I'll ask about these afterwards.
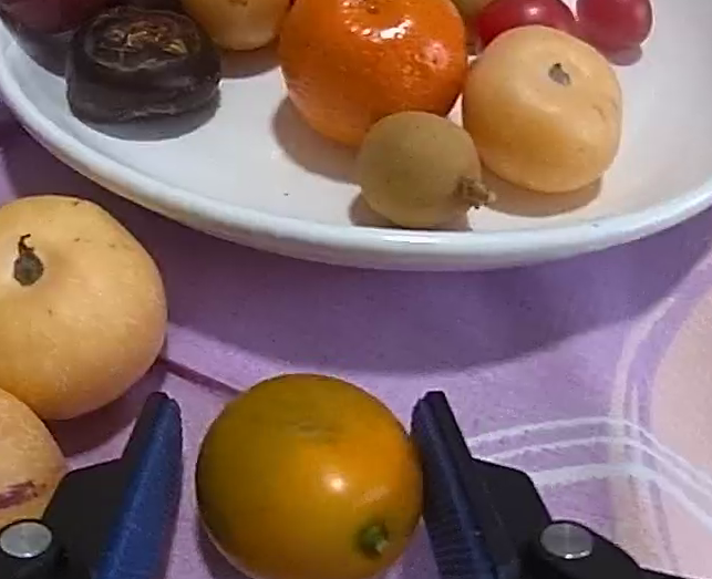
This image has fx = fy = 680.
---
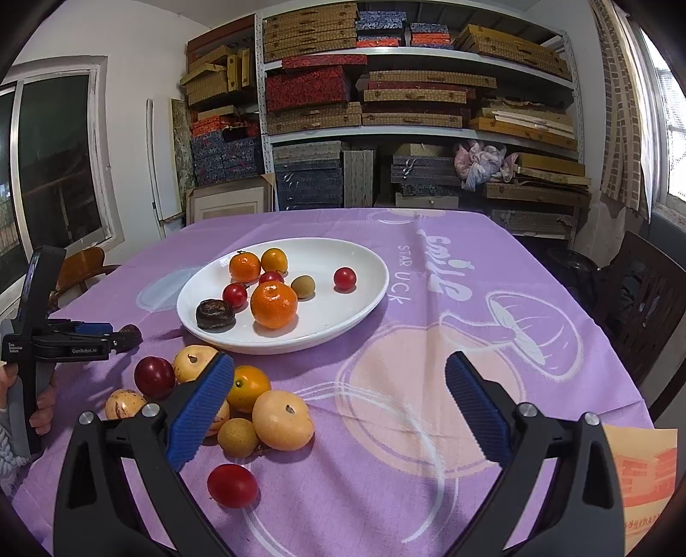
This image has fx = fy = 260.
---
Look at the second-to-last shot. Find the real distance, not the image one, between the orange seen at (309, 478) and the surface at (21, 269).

6.7 cm

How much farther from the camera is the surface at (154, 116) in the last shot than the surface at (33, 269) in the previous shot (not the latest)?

95.0 cm

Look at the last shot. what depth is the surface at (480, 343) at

22.8 cm

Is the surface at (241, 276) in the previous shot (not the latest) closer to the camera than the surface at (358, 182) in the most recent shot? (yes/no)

yes

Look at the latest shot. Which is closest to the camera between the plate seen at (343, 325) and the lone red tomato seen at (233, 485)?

the lone red tomato

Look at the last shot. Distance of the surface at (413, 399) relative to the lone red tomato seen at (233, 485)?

14.2 cm

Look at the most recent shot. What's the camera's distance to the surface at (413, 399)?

18.3 cm

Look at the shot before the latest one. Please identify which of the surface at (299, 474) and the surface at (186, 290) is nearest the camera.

the surface at (299, 474)

